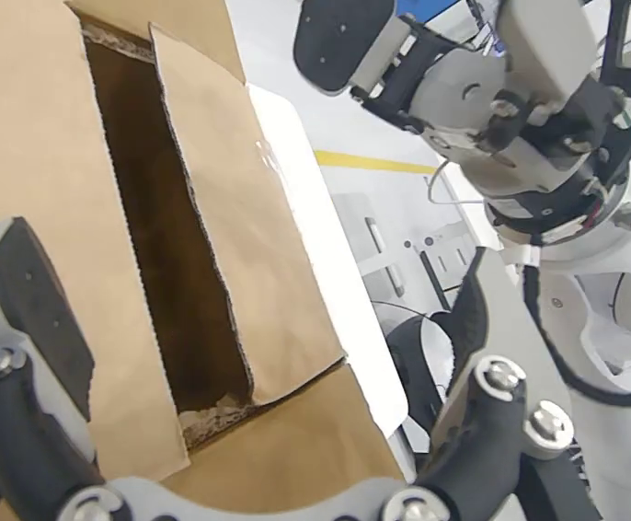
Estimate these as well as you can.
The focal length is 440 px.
> does the camera sit more than 9.7 cm from point (542, 108)
Reply YES or NO.
YES.
> does the camera sit more than 49 cm from point (310, 235)
Reply YES or NO.
YES.
> does the camera sit more than 400 cm from point (418, 359)
Reply YES or NO.
NO.
> does the camera sit more than 36 cm from point (215, 236)
Reply YES or NO.
NO.
> does the camera sit more than 4 cm from point (368, 490)
Reply YES or NO.
YES.
> does the camera sit more than 16 cm from point (396, 98)
Reply YES or NO.
YES.
> Please tell me the depth of point (487, 323) as seen from the camera. [cm]
Around 10.4 cm.
> how far is point (310, 235) from point (215, 236) in real life
[cm]
Around 47.6 cm.
